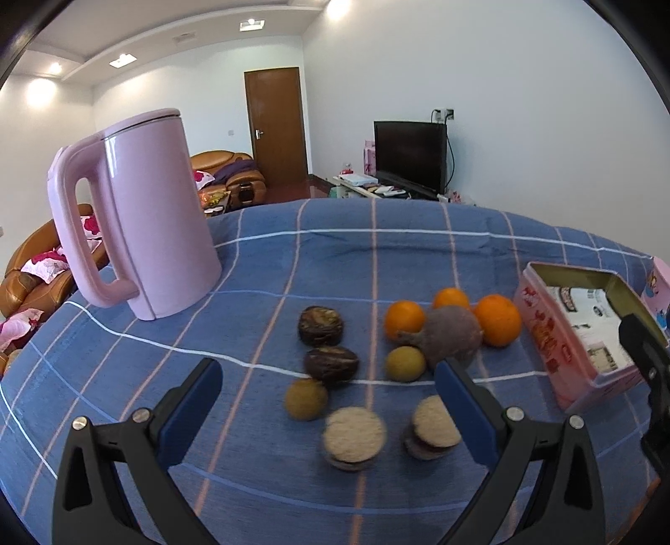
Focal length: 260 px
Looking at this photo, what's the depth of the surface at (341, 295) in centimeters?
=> 25.3
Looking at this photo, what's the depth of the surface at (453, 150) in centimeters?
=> 128.8
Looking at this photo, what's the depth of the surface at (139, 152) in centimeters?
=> 16.1
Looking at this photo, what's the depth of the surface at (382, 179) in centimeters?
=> 187.6
